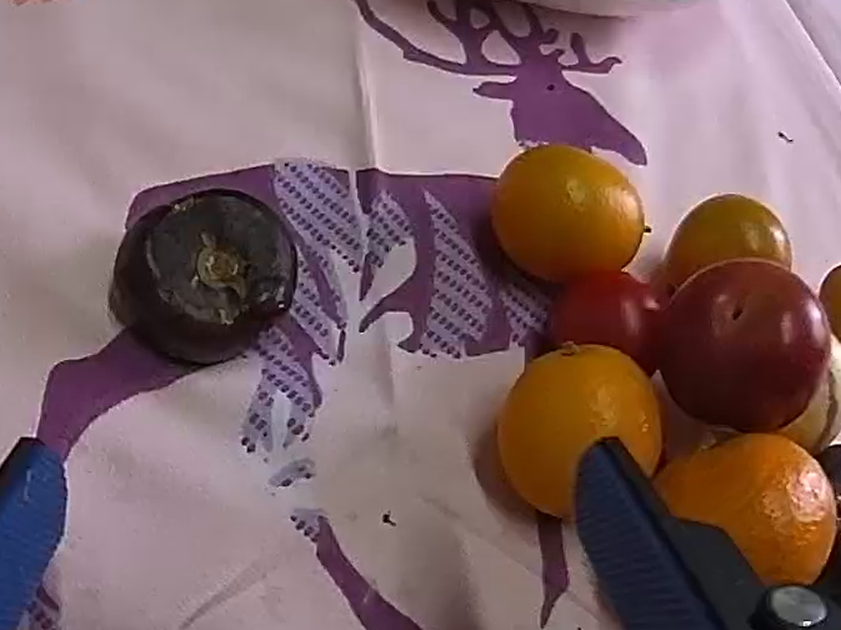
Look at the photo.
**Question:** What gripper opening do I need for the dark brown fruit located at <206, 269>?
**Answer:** Around 41 mm

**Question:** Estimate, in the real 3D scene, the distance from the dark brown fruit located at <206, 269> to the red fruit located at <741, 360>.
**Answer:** Around 116 mm

